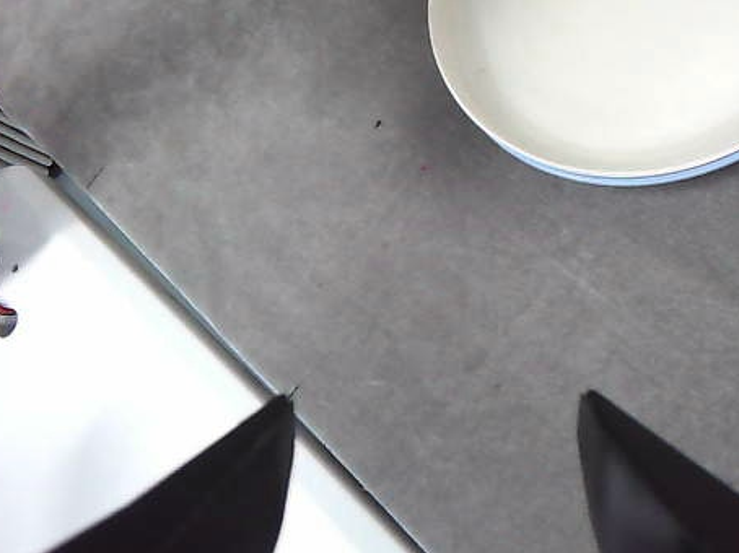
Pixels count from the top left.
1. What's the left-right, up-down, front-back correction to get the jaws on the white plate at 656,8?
Right 11.2 cm / up 4.8 cm / forward 28.2 cm.
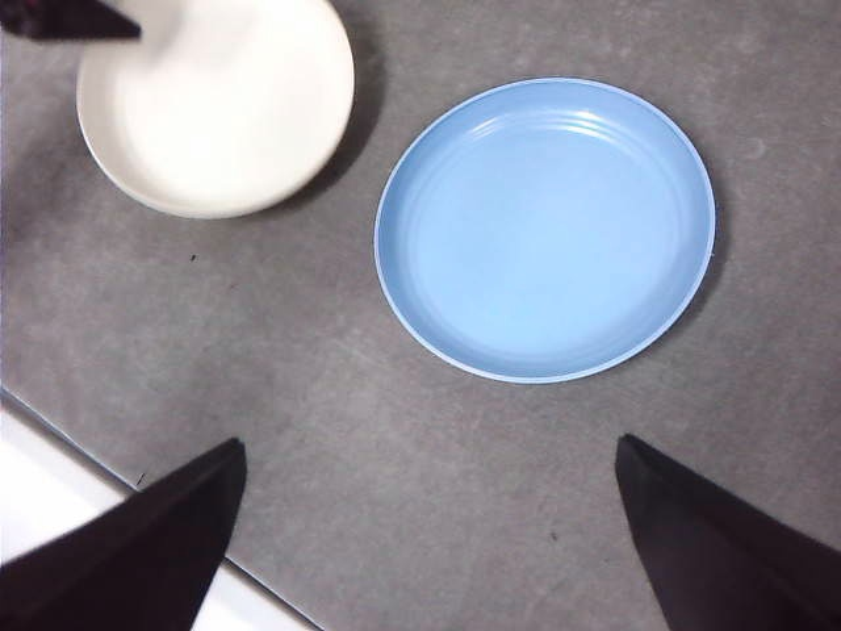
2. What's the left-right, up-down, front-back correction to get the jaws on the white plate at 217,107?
Left 16.8 cm / up 5.4 cm / forward 39.3 cm.
